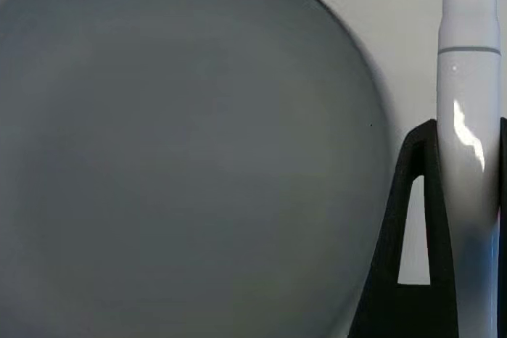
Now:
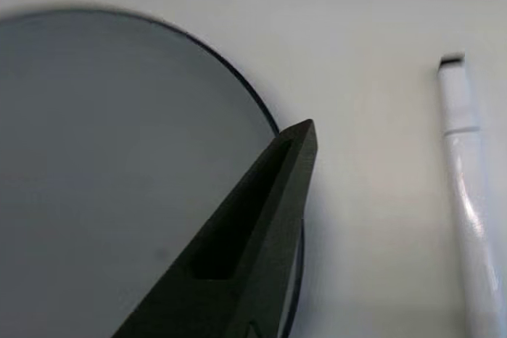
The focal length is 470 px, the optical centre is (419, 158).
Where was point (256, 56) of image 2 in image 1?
[332, 2]
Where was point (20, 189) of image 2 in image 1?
[110, 107]
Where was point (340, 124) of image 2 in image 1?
[408, 74]
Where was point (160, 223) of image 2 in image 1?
[240, 149]
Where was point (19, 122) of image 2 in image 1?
[110, 44]
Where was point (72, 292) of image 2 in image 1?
[158, 206]
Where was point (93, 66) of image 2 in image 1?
out of view
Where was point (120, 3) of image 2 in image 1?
out of view
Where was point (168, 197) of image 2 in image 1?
[248, 127]
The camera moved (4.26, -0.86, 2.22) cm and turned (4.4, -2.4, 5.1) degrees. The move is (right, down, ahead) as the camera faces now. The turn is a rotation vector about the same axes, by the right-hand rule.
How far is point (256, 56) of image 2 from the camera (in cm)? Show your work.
In image 1: (332, 2)
Lens distortion: small
With the camera's turn undone = (332, 2) rotated by (-4.4, 2.4, -5.1) degrees = (342, 49)
Shift in x = 342 − 256 = 86 px
Pixels from centre = 342 − 419 = -77 px
Depth = (focal length × move right − pixels from centre × move ahead) ÷ shift = (470 × 4.26 − (-77) × 2.22) ÷ 86 = (2002.2 − (-170.94)) ÷ 86 = 2173.14 ÷ 86 = 25.3 cm
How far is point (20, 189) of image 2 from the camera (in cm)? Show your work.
In image 1: (110, 107)
Lens distortion: small
With the camera's turn undone = (110, 107) rotated by (-4.4, 2.4, -5.1) degrees = (137, 170)
Shift in x = 137 − 20 = 117 px
Pixels from centre = 137 − 419 = -282 px
Depth = (focal length × move right − pixels from centre × move ahead) ÷ shift = (470 × 4.26 − (-282) × 2.22) ÷ 117 = (2002.2 − (-626.04)) ÷ 117 = 2628.24 ÷ 117 = 22.5 cm
